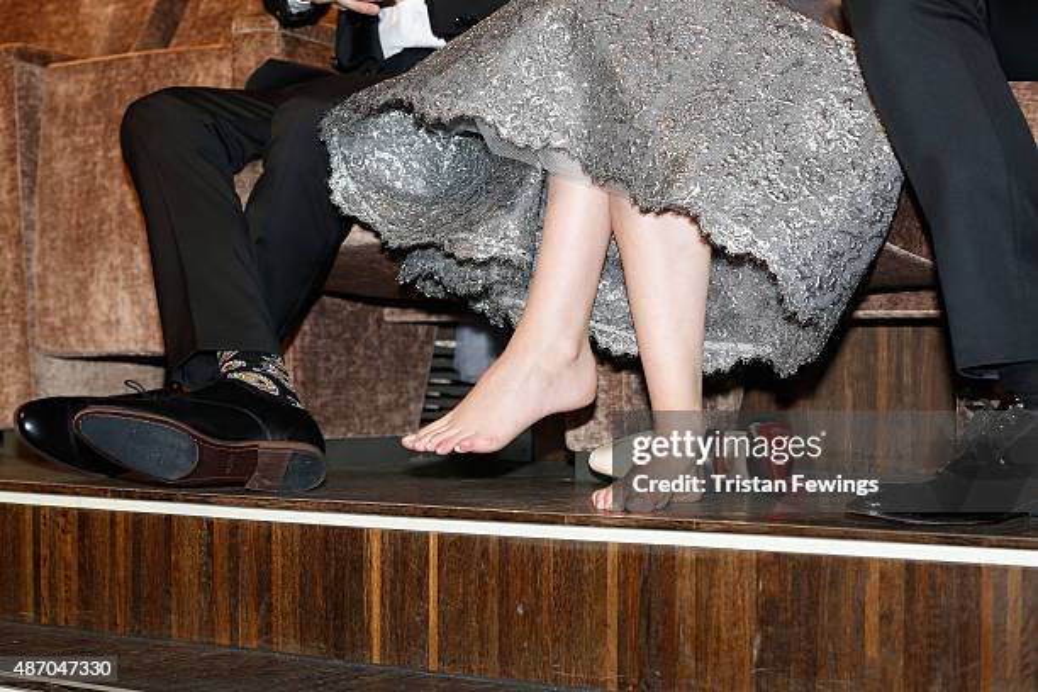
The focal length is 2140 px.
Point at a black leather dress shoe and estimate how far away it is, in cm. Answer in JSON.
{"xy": [209, 438], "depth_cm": 237.6}
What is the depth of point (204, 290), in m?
2.55
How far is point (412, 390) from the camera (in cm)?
331.0
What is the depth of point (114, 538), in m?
2.48
